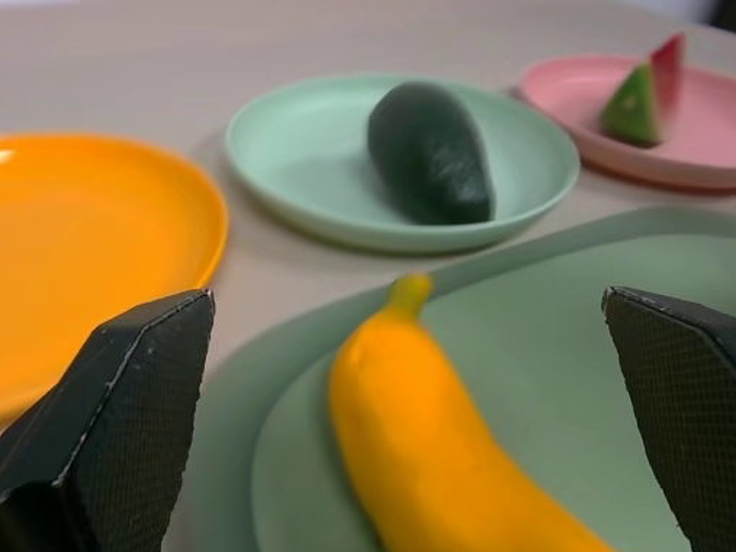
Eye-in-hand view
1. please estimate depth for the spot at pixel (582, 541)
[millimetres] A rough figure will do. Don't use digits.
One hundred thirty-three millimetres.
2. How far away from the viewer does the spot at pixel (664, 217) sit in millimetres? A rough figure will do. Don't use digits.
Two hundred ninety-nine millimetres.
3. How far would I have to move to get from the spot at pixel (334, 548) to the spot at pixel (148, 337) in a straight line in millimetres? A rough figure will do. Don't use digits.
Ninety-eight millimetres.
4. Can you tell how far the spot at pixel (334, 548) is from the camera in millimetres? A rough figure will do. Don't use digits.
One hundred forty-eight millimetres.
